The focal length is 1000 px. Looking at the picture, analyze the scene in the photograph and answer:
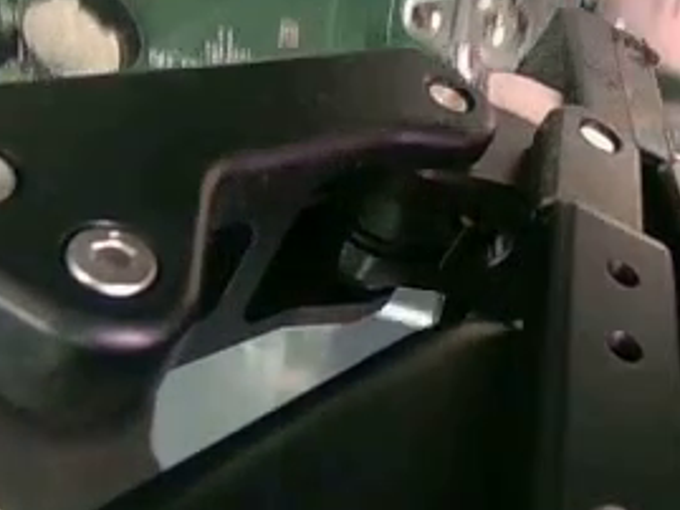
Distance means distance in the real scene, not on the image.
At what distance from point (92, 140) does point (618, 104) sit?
0.075 m

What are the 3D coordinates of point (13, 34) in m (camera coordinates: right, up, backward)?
(-0.064, 0.045, -0.210)

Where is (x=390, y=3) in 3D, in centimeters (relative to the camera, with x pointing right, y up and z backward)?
(0.9, 4.5, -17.6)

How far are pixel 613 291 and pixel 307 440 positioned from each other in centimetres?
3.1

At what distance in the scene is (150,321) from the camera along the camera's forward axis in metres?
0.072

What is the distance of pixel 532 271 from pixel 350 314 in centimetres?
2.7

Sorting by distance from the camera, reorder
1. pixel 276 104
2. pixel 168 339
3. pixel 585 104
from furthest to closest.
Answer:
pixel 585 104, pixel 276 104, pixel 168 339

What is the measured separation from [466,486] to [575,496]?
1.0cm

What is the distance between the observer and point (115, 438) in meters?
0.076

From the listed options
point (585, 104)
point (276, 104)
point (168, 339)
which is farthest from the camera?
point (585, 104)

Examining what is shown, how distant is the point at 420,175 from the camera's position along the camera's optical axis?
10.7 cm

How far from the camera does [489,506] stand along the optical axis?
7.3cm

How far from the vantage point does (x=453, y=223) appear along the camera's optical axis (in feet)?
0.371

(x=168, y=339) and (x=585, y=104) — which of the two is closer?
(x=168, y=339)

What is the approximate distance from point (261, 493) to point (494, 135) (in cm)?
6.2

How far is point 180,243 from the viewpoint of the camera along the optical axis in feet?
0.256

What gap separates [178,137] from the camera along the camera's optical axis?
0.289 ft

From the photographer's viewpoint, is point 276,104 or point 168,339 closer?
point 168,339

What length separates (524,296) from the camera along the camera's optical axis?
92mm

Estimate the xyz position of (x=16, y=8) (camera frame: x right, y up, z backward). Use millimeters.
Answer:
(-63, 49, -207)

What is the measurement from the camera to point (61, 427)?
0.246ft

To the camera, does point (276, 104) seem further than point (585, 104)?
No

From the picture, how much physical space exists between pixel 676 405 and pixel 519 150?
4.7 cm
